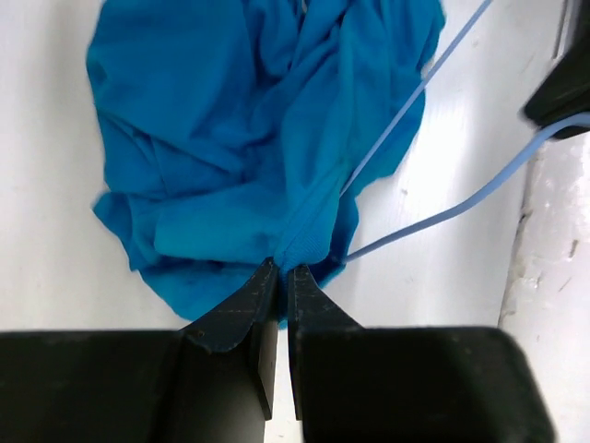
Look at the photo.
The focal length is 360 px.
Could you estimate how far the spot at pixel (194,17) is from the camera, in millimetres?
287mm
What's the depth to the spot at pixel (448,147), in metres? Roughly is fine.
0.34m
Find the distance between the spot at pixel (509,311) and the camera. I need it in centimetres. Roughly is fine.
36cm
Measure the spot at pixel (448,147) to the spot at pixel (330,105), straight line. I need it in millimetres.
134mm
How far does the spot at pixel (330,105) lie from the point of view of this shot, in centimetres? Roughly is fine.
28cm
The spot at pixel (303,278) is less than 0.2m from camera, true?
Yes
